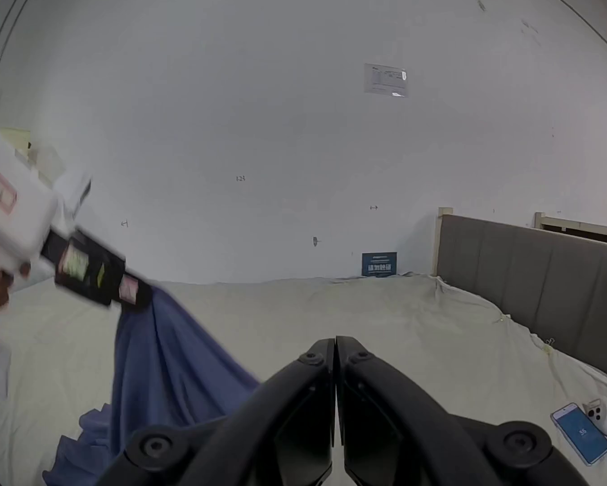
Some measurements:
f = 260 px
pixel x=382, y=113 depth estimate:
42.1in.
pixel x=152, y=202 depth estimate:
44.2in.
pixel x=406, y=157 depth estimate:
43.8in.
